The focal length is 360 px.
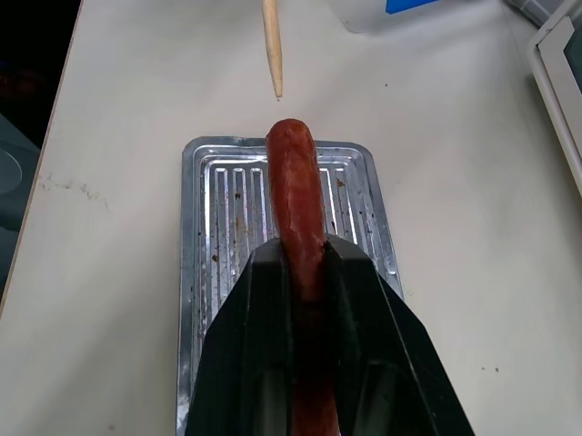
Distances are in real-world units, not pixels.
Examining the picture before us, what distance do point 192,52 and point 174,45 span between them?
15 mm

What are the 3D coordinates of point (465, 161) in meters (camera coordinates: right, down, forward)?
(0.140, -0.044, 0.281)

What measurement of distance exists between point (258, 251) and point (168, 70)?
24.2 cm

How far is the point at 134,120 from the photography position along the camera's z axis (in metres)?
0.254

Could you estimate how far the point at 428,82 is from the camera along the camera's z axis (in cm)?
30.7

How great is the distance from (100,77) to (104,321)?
0.579 feet

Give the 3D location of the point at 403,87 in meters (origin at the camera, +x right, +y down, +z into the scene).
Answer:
(0.098, -0.109, 0.301)

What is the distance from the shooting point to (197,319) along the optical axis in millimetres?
197

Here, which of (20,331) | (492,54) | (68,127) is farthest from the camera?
(492,54)

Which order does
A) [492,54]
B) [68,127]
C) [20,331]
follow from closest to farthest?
[20,331] < [68,127] < [492,54]

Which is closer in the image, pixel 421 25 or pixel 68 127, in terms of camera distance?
pixel 68 127

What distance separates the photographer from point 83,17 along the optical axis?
28.4cm

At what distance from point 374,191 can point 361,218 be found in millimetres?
23

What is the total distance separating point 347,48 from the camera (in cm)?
31.0

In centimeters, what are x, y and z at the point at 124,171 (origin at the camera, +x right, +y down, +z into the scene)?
(-10.7, -3.1, 23.8)

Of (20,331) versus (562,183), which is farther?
(562,183)

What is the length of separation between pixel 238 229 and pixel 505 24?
32.9cm

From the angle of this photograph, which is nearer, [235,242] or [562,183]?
[235,242]

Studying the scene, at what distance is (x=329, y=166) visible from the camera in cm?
26.1

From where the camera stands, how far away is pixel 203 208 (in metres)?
0.224

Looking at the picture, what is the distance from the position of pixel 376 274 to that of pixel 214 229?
0.532 ft

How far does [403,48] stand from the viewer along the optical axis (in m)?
0.317

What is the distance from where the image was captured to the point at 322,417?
0.078 metres
